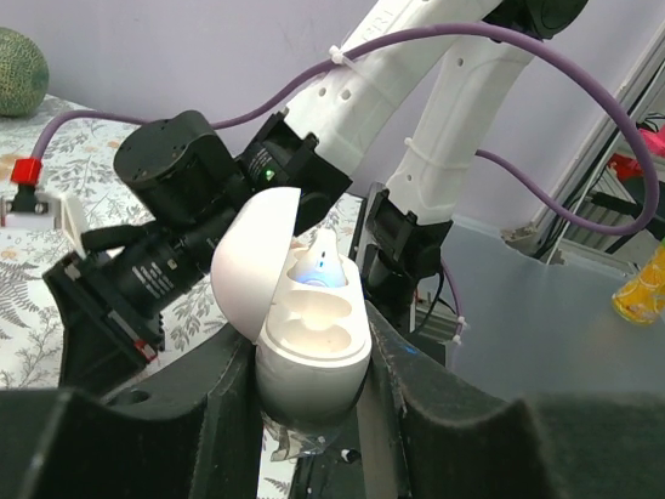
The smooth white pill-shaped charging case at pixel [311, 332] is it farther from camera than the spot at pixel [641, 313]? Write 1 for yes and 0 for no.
0
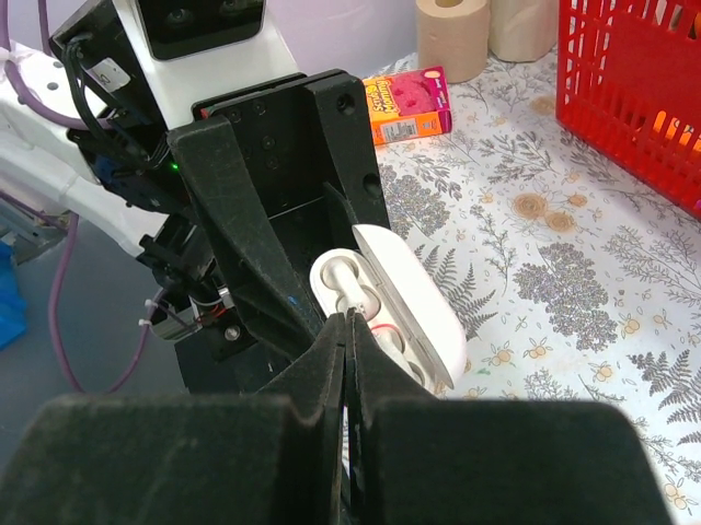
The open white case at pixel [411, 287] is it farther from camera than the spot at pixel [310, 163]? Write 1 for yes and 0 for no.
0
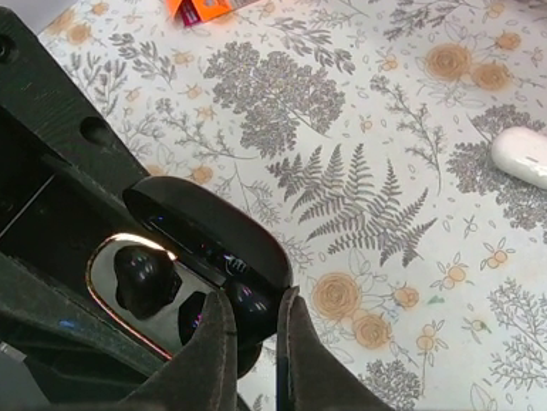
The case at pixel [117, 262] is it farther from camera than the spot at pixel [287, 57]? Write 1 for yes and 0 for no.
0
